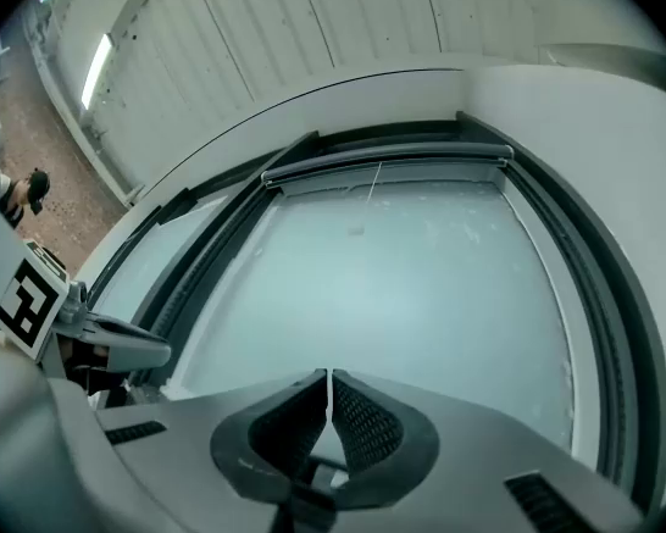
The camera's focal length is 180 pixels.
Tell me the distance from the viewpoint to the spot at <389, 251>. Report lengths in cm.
around 37.7 cm
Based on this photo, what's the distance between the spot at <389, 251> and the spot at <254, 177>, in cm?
around 60.2 cm
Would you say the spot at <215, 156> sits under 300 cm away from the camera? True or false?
true
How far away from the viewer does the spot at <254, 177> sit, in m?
around 0.657 m
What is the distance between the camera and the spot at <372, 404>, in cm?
around 6.6 cm
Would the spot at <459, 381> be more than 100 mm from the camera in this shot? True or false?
true
